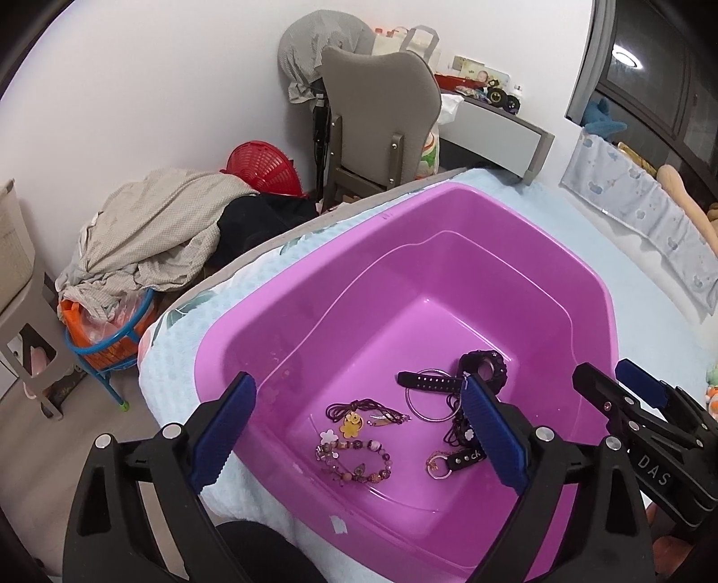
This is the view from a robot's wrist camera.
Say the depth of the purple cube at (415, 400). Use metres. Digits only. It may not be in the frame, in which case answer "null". null
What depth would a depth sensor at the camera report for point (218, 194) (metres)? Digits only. 0.710
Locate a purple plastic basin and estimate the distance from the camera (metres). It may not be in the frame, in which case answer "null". (278, 341), 0.173 m
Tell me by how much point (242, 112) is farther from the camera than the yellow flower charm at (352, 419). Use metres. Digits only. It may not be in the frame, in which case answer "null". 0.585
